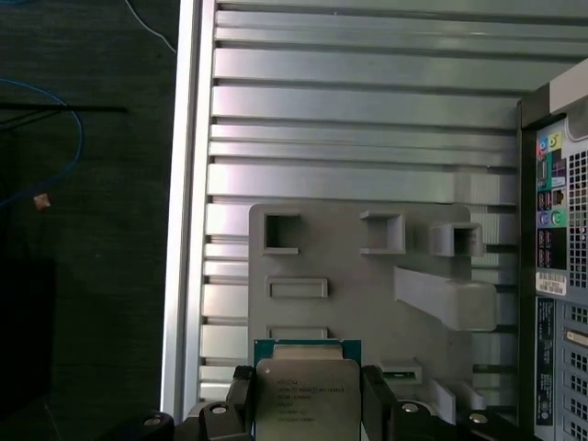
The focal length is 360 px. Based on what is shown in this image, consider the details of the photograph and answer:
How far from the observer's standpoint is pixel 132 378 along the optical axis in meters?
1.16

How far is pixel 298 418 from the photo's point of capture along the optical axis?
5.50 inches

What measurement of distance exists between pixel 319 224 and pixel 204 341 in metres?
0.16

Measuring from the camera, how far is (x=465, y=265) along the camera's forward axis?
355mm

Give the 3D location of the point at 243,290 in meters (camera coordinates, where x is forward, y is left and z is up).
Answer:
(0.357, 0.051, -0.065)

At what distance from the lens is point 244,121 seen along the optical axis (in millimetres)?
366

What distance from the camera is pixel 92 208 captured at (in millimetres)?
1193

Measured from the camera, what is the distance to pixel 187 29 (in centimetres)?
36.8

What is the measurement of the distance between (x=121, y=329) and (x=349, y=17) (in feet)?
3.79

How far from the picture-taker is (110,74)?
1.21 m

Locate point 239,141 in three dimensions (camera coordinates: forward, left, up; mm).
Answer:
(365, 56, 84)

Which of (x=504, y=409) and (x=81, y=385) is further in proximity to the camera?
(x=81, y=385)

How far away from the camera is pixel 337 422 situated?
13.9 centimetres

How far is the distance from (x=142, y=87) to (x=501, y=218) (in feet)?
3.92

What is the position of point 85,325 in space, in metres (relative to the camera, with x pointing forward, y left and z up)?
(1.172, 0.680, -0.328)

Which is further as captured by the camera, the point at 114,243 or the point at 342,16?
the point at 114,243

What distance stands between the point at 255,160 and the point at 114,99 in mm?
1074

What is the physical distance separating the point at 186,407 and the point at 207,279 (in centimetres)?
12.5

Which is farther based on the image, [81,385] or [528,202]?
[81,385]

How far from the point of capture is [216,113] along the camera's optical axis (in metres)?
0.36

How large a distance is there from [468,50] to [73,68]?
1300 mm
